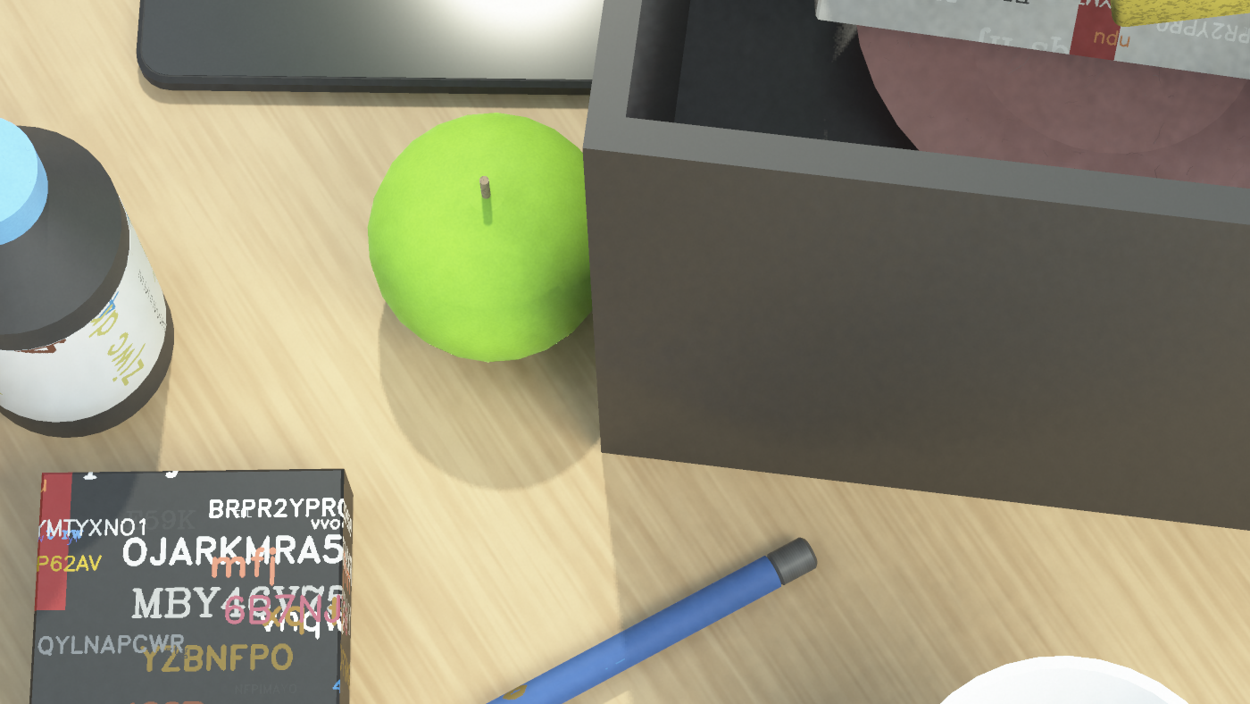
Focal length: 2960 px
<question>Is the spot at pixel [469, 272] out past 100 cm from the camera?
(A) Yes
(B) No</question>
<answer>B</answer>
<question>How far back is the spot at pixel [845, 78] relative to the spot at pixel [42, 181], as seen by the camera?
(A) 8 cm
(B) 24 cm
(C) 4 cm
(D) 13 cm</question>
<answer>D</answer>
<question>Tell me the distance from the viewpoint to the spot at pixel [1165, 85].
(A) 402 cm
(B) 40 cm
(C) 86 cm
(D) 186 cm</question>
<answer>C</answer>
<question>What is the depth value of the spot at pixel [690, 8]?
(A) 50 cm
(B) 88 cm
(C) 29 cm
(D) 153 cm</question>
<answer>B</answer>
